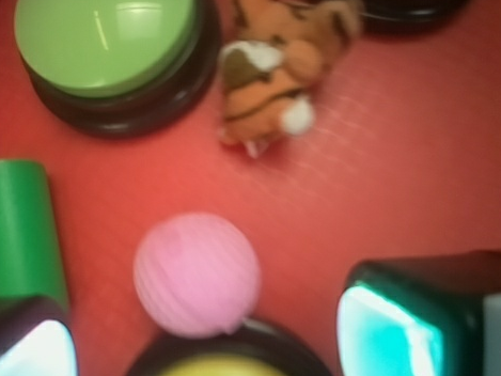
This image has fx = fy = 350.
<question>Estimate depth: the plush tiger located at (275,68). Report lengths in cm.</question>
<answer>It's 12 cm away.</answer>
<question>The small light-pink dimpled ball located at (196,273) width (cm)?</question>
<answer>4 cm or so.</answer>
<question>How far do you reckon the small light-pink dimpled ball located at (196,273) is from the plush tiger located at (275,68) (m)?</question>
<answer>About 0.07 m apart.</answer>
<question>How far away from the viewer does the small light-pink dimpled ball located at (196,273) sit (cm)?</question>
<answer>Maybe 11 cm.</answer>
